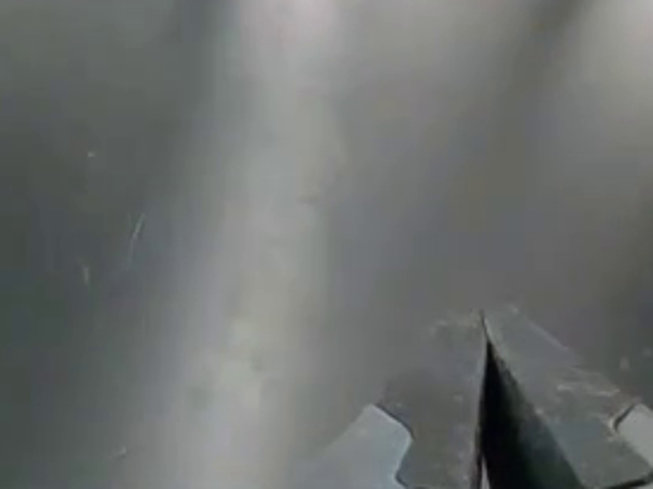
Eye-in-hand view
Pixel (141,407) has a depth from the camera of 0.291 m.
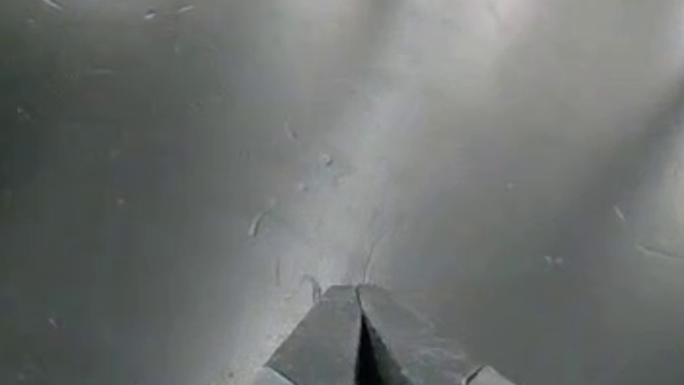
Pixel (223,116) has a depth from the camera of 0.238 m.
